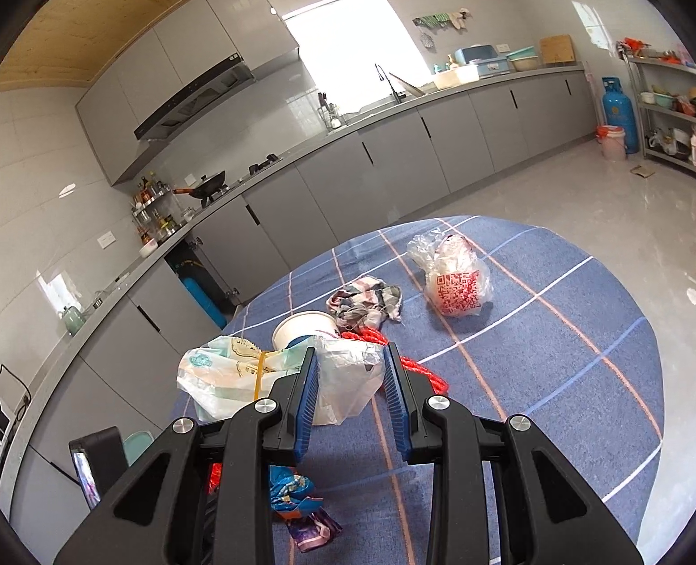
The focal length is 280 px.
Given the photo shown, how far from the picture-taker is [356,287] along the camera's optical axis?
1.109ft

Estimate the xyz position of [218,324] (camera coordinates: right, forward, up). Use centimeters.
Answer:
(-85.6, 168.1, -27.6)

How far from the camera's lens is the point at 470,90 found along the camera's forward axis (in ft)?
4.68

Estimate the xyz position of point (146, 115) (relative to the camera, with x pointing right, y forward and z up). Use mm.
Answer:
(-1490, 1345, 1241)

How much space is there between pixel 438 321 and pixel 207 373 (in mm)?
215

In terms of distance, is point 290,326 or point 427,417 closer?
point 427,417

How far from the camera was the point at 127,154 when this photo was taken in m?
1.45

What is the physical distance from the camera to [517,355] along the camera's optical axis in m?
0.19

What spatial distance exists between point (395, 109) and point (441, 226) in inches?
57.08

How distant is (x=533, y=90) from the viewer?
142.2 cm

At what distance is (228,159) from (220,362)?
88.89 inches

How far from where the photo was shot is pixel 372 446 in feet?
0.63

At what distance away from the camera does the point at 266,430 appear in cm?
6.8

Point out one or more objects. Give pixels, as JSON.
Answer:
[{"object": "plastic bag", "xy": [278, 371]}]

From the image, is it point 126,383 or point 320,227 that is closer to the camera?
point 126,383

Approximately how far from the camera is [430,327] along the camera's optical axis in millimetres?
266

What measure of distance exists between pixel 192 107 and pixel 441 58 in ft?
6.92

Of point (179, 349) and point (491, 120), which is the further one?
point (491, 120)
